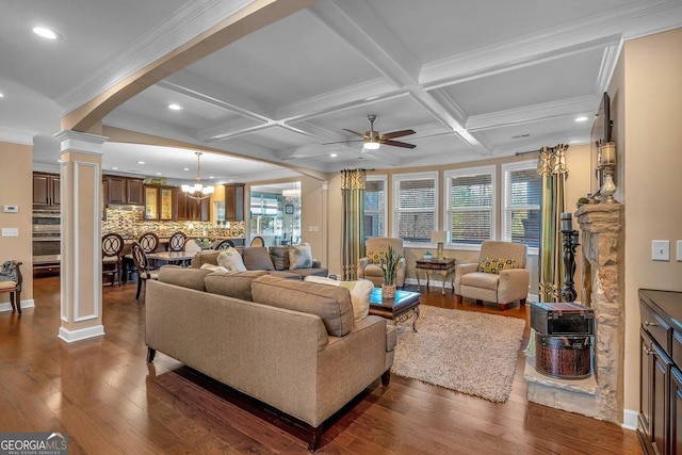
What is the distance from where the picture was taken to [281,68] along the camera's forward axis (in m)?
3.07

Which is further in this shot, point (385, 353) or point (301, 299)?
point (385, 353)

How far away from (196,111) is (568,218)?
4353mm

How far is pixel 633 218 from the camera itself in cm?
214

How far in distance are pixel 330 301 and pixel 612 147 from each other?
219cm

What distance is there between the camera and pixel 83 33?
245cm

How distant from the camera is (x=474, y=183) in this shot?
6.42 metres

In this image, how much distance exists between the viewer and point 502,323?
14.4ft

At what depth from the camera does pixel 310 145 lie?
5957 mm

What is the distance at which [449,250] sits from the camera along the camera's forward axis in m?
6.69

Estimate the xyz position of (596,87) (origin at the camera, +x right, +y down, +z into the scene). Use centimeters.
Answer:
(265, -145, 347)

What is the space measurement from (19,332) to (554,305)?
18.6 ft

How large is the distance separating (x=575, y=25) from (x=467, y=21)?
78 centimetres

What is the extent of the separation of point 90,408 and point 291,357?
159 centimetres

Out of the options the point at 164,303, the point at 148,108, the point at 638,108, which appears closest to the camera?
the point at 638,108

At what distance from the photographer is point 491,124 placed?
14.4ft

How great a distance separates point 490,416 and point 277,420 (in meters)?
1.47

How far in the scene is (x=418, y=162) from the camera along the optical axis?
6887 millimetres

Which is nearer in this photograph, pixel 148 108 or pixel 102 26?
pixel 102 26

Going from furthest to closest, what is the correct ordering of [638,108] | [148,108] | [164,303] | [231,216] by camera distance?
[231,216], [148,108], [164,303], [638,108]

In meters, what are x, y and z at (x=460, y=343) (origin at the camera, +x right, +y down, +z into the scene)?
(1.30, 1.26, 3.62)

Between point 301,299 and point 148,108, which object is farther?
point 148,108

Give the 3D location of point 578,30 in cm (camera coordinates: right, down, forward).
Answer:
(169, -140, 238)
